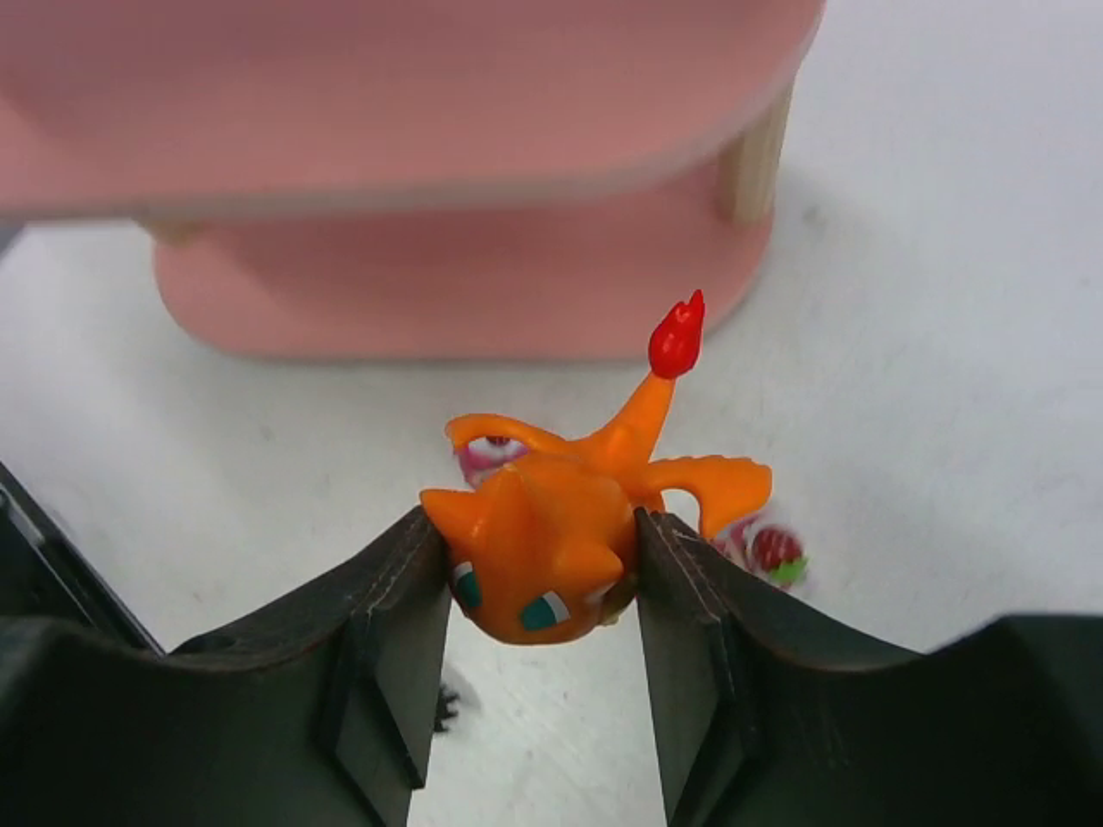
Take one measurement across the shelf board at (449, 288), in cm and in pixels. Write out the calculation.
Real size ≈ 36.1 cm
Edge pixels: (179, 322), (764, 249)
Size in pixels = √((764 - 179)² + (322 - 249)²) = 590 px
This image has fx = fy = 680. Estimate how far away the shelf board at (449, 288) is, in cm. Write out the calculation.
Distance from the camera = focal length × real size / size in pixels = 680 × 36.1 / 590 = 41.6 cm
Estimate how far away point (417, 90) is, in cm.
22.8
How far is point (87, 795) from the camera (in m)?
0.038
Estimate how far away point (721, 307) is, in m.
0.364
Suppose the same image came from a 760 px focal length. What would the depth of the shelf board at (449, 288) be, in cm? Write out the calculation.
Distance from the camera = focal length × real size / size in pixels = 760 × 36.1 / 590 = 46.5 cm
